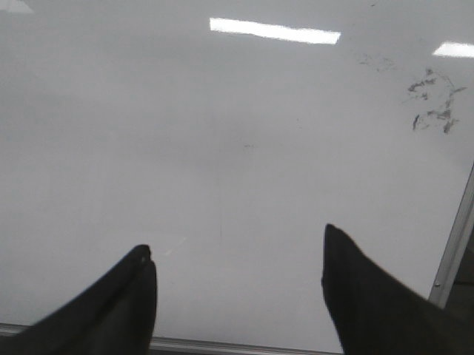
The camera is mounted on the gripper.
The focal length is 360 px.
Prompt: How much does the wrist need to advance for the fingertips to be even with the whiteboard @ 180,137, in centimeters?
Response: 24.4 centimeters

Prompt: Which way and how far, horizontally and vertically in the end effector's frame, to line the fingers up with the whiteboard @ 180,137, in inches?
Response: left 2.3 inches / down 1.0 inches

